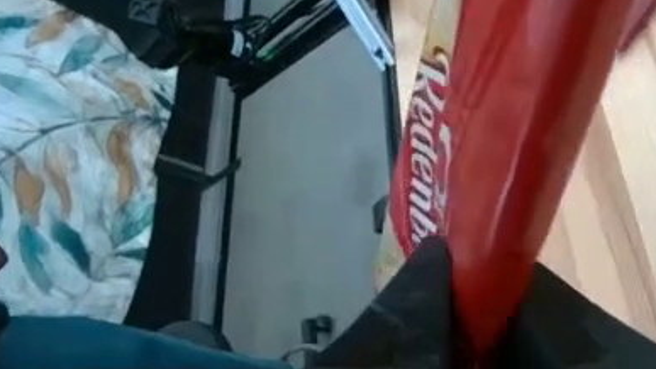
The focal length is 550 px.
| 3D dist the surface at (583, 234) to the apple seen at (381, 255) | not in the image |
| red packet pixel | (544, 110) |
